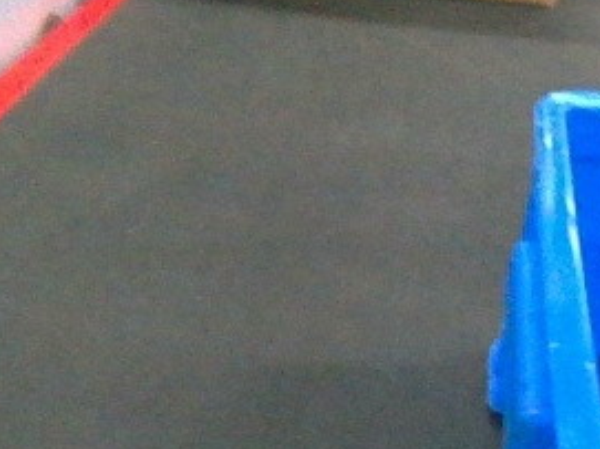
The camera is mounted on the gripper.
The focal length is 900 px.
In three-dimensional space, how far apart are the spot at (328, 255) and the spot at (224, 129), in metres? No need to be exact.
0.23 metres

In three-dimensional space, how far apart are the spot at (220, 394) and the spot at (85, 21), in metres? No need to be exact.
0.66 metres

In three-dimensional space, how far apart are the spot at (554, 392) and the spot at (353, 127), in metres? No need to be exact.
0.57 metres

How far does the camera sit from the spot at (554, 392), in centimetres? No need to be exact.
28 centimetres

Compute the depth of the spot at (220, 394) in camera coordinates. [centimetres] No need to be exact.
51 centimetres

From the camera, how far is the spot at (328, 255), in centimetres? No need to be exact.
64 centimetres

